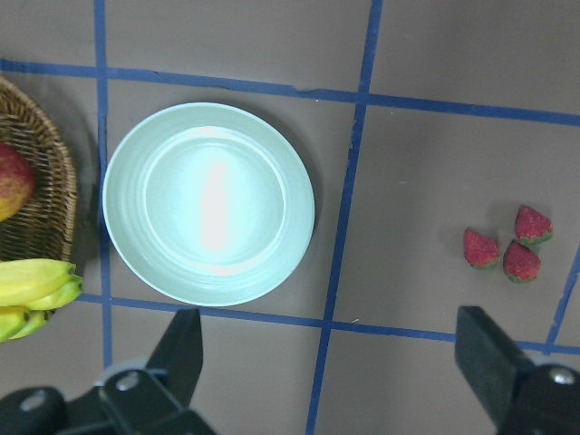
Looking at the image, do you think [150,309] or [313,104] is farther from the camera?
[150,309]

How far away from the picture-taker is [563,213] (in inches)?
16.26

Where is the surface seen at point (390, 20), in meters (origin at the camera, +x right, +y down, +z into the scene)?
(0.080, -0.169, 0.365)

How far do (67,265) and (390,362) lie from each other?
13.36 inches

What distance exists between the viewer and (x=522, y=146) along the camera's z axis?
394 mm

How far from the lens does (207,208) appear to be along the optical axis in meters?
0.416

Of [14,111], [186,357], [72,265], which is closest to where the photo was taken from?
[186,357]

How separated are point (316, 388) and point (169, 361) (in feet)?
1.336

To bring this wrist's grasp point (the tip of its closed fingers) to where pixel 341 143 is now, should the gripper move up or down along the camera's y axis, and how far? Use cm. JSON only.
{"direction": "up", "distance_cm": 10.7}

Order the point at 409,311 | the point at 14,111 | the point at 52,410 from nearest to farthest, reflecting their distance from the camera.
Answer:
1. the point at 52,410
2. the point at 14,111
3. the point at 409,311

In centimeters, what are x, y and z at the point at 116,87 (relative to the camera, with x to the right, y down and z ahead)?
(-16.6, -11.9, 39.0)

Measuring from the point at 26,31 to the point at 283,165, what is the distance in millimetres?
259

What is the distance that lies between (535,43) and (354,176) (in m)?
0.192

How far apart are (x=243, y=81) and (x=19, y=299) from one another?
266 millimetres

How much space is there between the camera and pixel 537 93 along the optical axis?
37.9cm

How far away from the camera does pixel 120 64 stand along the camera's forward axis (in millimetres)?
384

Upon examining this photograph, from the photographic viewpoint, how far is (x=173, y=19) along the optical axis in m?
0.371

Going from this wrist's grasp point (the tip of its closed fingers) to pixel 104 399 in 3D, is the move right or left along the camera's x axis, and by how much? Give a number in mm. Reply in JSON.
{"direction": "left", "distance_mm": 54}

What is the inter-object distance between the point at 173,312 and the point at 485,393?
1.283 ft

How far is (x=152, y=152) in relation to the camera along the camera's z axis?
1.292 feet

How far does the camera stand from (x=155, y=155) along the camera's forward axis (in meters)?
0.395

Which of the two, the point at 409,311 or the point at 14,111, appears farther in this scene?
the point at 409,311

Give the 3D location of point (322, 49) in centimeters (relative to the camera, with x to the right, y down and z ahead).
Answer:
(2.2, -14.7, 37.4)

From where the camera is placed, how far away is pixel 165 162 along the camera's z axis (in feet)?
1.313

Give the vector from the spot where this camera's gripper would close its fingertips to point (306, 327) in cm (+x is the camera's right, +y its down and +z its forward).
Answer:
(-0.1, 8.2, 30.1)

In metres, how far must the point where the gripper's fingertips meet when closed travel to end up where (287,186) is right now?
0.251

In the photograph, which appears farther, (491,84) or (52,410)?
(491,84)
